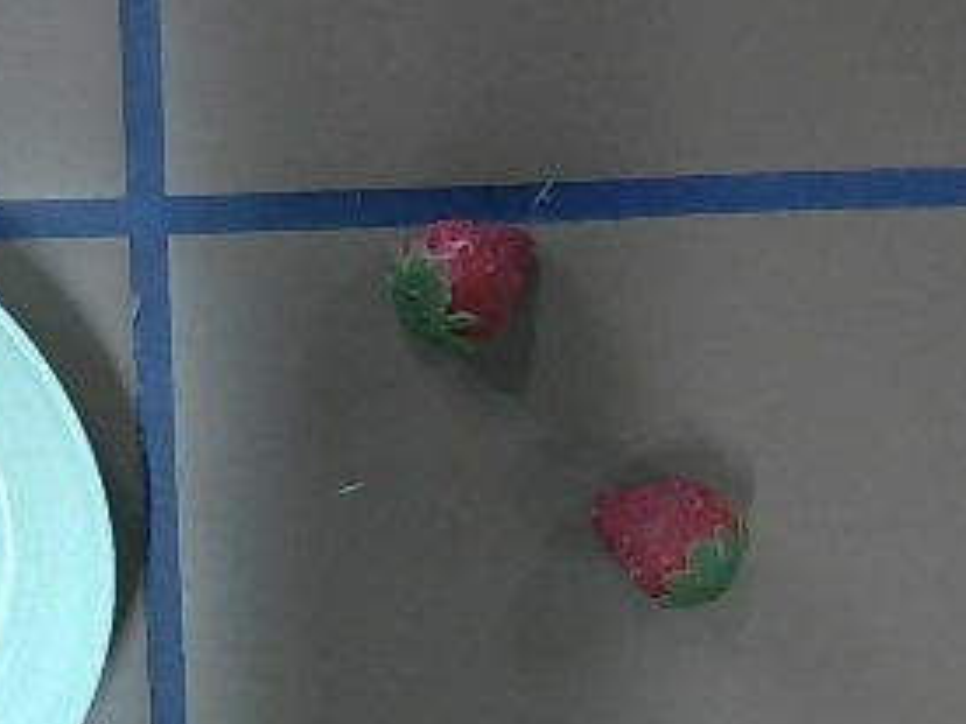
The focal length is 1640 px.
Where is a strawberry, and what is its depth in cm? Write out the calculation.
Pixel: (463, 278)
Edge pixels: (393, 276), (521, 292)
Apparent size = sqrt((521 - 393)**2 + (292 - 276)**2) = 129 px
Physical size ~ 3.1 cm
Depth = focal length * physical size / apparent size = 1640 * 3.1 / 129 = 39.4 cm
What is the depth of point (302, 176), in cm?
40.8
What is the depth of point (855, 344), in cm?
41.6
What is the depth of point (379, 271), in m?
0.414
